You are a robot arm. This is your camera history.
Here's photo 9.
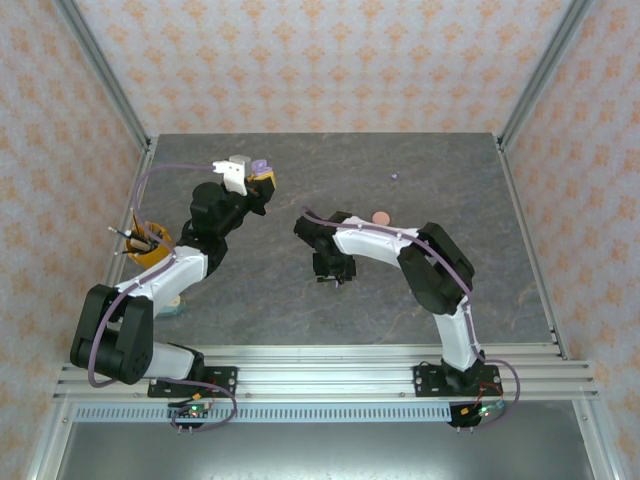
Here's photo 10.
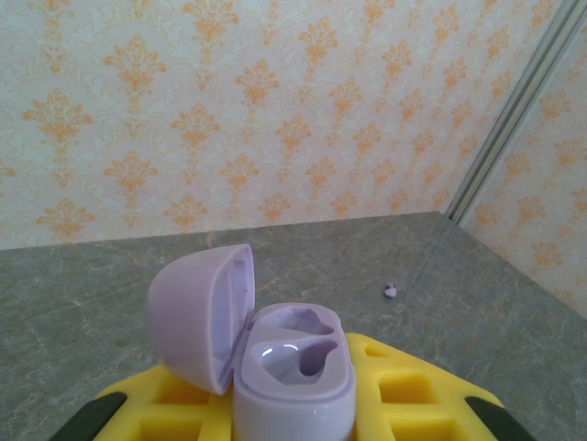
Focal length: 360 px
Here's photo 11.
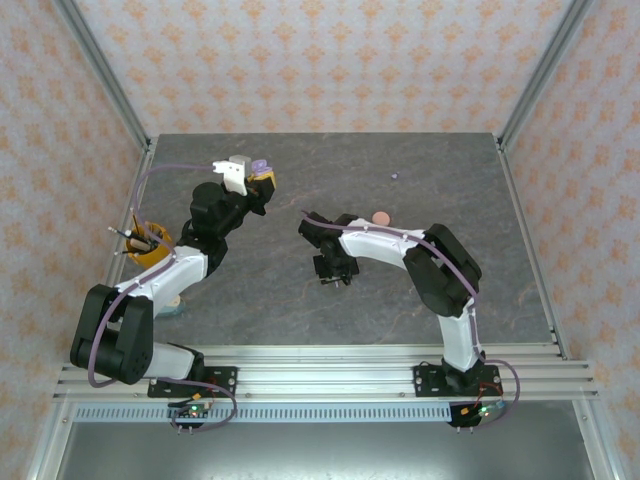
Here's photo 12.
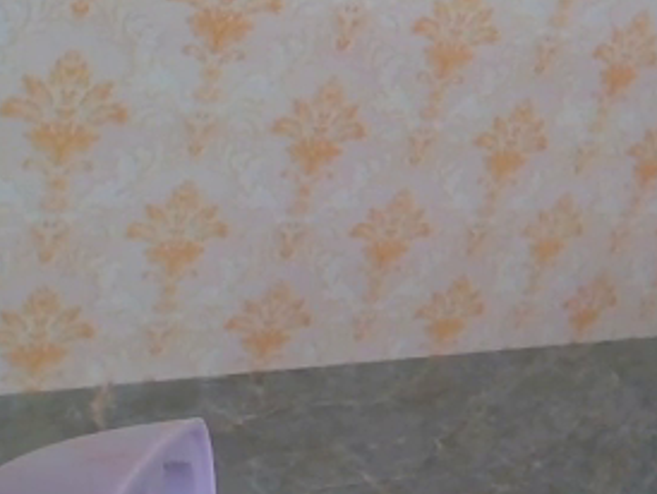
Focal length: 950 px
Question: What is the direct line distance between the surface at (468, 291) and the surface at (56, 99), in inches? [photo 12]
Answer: 12.7 inches

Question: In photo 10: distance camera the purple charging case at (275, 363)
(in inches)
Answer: 2.7 inches

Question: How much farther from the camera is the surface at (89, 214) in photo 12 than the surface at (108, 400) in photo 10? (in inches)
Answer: 16.5 inches

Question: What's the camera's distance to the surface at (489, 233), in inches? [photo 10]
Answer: 31.3 inches

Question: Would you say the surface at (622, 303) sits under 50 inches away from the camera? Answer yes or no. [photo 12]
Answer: yes

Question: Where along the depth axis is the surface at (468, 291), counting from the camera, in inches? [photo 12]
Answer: 25.8 inches

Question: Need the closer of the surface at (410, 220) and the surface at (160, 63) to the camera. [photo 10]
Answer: the surface at (160, 63)

